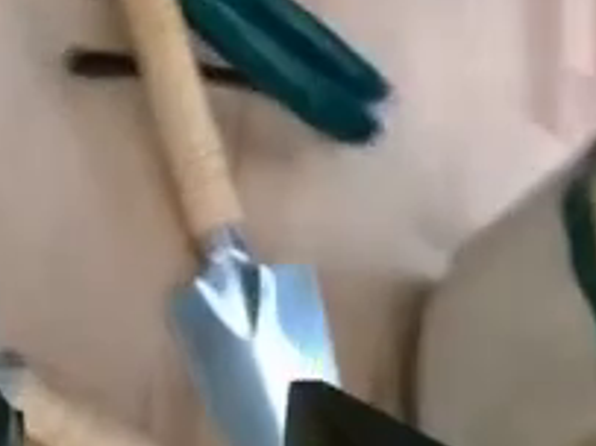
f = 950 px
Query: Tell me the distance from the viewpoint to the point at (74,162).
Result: Approximately 11.2 in.
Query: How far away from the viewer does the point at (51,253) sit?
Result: Approximately 10.6 in.
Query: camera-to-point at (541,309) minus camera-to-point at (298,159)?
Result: Approximately -2.1 in.
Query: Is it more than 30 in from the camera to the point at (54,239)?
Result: No.
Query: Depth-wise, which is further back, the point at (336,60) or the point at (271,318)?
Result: The point at (336,60).
